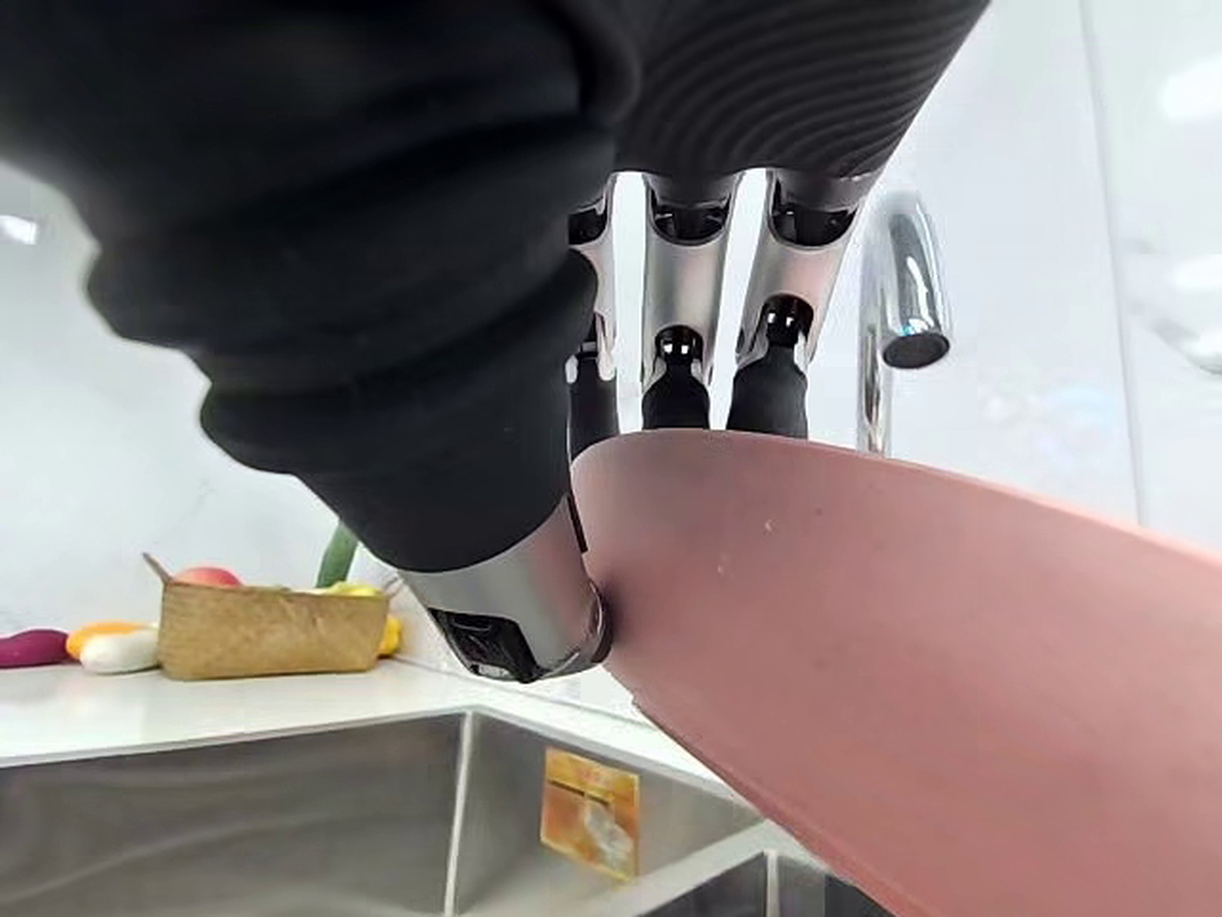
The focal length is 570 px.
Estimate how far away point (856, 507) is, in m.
0.072
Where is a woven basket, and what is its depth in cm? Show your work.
Location: (270, 633)
Edge pixels: (161, 618), (395, 649)
Size in pixels = √((395 - 161)² + (649 - 618)²) = 236 px
Real size ≈ 31.1 cm
Depth = focal length × real size / size in pixels = 570 × 31.1 / 236 = 75.1 cm
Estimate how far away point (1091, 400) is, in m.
0.374
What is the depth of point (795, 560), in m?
0.077
